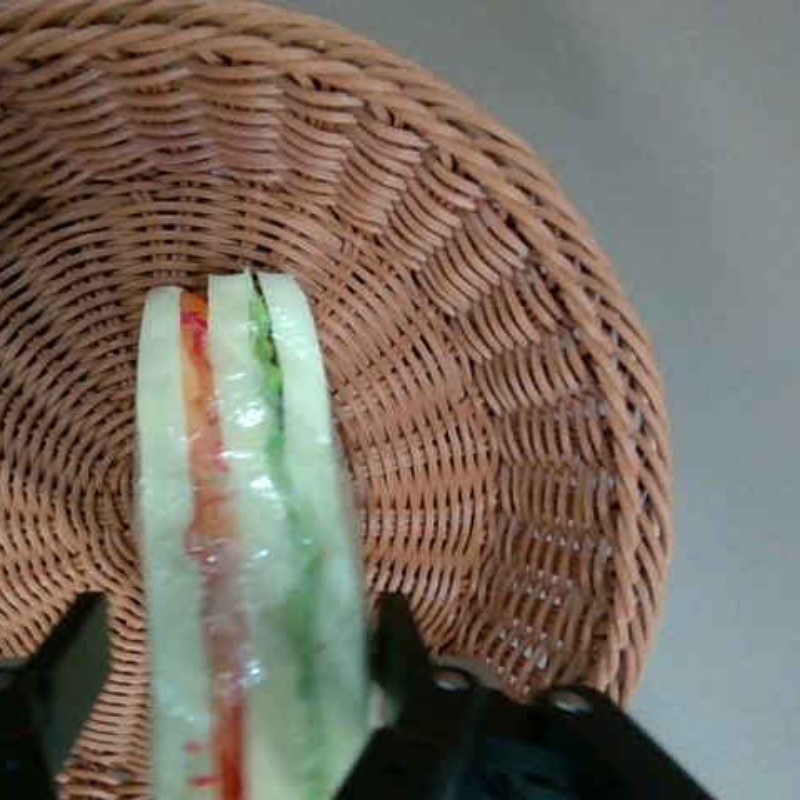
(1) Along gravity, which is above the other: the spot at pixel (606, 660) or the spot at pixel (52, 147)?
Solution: The spot at pixel (606, 660) is higher.
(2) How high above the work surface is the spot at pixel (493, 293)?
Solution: It's 1.4 in up.
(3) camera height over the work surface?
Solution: The camera is at 8.9 in.
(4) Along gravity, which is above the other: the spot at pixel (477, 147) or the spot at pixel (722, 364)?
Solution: The spot at pixel (477, 147) is higher.
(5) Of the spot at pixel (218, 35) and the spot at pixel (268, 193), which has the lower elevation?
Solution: The spot at pixel (268, 193) is lower.
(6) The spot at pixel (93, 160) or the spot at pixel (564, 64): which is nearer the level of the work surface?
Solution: The spot at pixel (564, 64) is lower.
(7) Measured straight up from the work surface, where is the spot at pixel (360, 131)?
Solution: It's 1.8 in up.
